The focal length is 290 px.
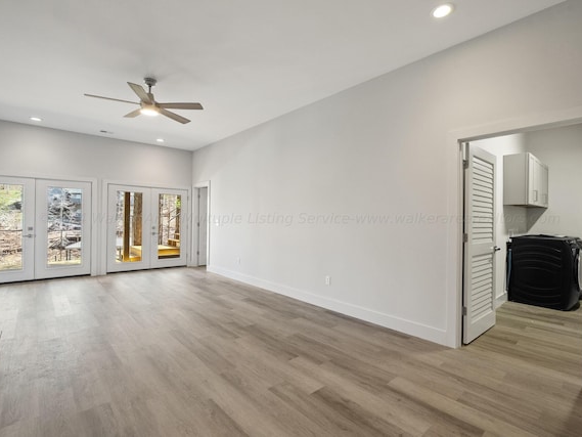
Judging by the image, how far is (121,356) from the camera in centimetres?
273

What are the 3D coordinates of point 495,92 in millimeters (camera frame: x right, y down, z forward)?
(1895, -1165, 2621)

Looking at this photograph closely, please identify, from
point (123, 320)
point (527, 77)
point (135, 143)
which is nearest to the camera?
point (527, 77)

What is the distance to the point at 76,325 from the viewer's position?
3.49 meters

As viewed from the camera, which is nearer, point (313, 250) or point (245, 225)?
point (313, 250)

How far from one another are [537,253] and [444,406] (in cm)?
354

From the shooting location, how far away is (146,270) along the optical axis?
7059mm

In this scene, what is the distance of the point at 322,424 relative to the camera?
1827mm

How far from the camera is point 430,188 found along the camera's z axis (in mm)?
3075

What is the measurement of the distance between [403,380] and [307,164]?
10.2 ft

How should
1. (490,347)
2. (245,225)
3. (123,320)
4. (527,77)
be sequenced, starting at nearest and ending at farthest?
(527,77) → (490,347) → (123,320) → (245,225)

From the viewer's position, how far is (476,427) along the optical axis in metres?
1.78

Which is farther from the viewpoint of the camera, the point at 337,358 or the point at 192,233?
the point at 192,233

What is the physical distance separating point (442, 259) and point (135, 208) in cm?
668

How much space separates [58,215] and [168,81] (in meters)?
4.30

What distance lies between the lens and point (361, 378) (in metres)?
2.34

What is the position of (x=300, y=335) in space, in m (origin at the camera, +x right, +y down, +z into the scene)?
(0.10, 1.30, 3.22)

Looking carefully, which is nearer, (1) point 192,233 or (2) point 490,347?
(2) point 490,347

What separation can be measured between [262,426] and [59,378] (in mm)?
1773

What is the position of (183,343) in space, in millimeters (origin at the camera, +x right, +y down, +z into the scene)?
(-1103, 1284, 3004)

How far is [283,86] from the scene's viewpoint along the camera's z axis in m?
3.93

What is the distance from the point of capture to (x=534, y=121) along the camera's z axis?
238 cm

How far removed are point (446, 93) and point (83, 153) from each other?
6.98 m
